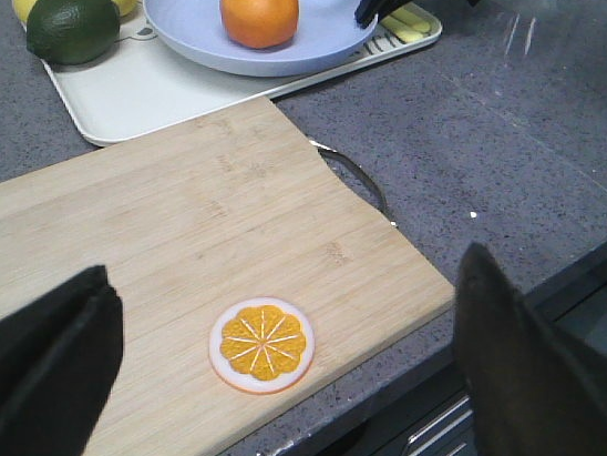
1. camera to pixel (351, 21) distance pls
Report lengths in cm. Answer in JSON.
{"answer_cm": 53.7}
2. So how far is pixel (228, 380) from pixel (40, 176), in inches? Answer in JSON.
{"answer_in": 8.3}
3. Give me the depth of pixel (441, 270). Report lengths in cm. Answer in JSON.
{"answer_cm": 36.5}
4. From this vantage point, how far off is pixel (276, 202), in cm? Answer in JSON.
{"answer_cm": 38.0}
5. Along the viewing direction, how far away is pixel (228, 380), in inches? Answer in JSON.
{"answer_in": 11.6}
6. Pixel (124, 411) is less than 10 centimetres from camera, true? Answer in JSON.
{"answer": false}
